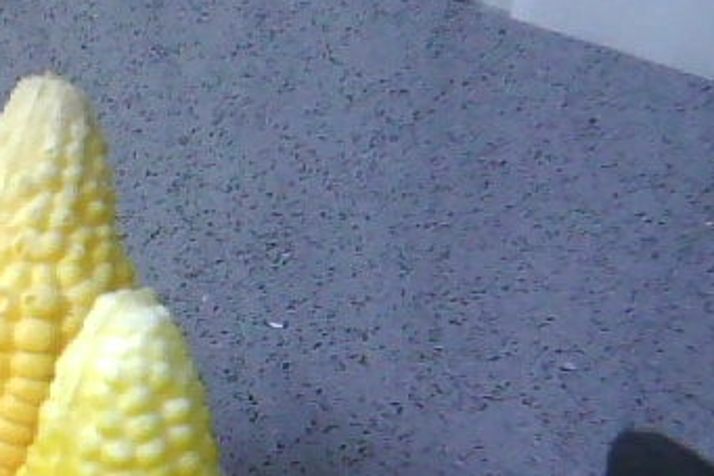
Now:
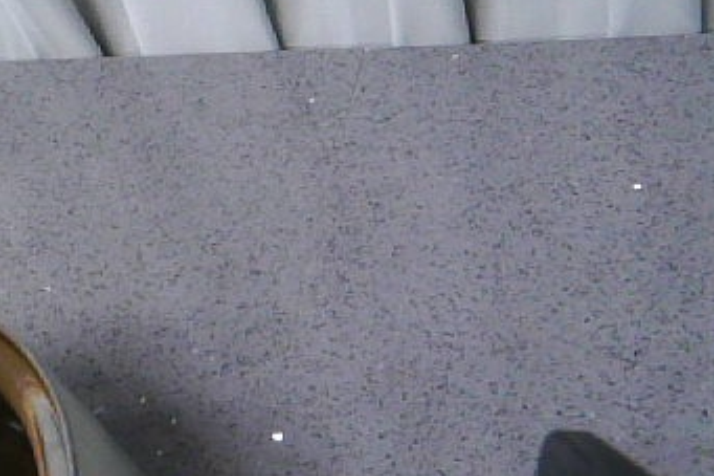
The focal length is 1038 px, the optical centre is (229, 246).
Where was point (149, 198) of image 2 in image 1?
[465, 240]
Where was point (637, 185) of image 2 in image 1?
out of view
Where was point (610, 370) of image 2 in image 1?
out of view
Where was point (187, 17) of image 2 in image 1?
out of view
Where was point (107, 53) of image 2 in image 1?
out of view
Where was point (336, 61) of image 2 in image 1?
out of view
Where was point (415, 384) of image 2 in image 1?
out of view
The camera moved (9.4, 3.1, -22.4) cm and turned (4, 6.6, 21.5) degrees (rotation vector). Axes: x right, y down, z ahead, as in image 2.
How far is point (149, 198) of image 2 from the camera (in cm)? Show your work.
In image 1: (465, 240)
Lens distortion: small
With the camera's turn undone = (465, 240) rotated by (-4, -6.6, -21.5) degrees = (340, 248)
Disparity in x = 340 - 149 = 191 px
Pixels from centre = 340 - 229 = 111 px
Depth = (focal length · move right - pixels from centre · move ahead) / disparity = (1038 · 9.4 - 111 · (-22.4)) / 191 = (9757.2 - (-2486.4)) / 191 = 12243.6 / 191 = 64.1 cm
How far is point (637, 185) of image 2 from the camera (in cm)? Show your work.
In image 1: out of view, so can't triangulate
Estimated depth ≈ 55.0 cm
